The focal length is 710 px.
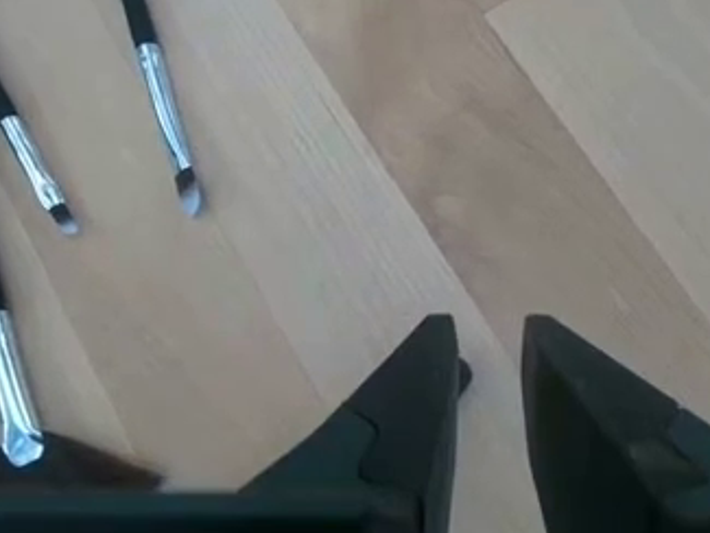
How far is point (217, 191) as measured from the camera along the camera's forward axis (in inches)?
7.85

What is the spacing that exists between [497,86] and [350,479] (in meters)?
0.156

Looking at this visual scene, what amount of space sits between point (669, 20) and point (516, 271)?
0.087 m

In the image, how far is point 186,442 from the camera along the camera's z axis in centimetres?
18.6

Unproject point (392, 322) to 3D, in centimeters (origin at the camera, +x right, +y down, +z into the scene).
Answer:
(1.0, 1.4, 18.5)

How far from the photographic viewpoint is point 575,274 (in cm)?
18.1

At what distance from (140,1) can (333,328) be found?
113mm

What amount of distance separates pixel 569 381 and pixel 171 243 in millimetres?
140

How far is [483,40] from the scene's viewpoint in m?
0.198

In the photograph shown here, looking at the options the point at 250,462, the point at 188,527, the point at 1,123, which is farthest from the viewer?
the point at 1,123

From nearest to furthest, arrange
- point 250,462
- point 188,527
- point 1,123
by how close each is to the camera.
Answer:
1. point 188,527
2. point 250,462
3. point 1,123

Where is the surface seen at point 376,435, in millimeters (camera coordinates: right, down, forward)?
(2, 16, 69)

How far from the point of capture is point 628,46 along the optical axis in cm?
19.2

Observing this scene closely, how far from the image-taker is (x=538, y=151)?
0.189 meters

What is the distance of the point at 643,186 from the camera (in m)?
0.183

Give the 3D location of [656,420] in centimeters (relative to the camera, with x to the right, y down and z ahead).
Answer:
(3.1, 1.6, 7.0)

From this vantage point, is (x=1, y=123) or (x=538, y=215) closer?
(x=538, y=215)

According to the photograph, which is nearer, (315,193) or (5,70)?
(315,193)

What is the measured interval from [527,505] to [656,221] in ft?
0.263

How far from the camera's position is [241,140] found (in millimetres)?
202

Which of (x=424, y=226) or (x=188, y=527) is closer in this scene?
(x=188, y=527)

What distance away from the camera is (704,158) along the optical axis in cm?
18.2

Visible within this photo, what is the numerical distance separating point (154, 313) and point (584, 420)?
0.470 feet
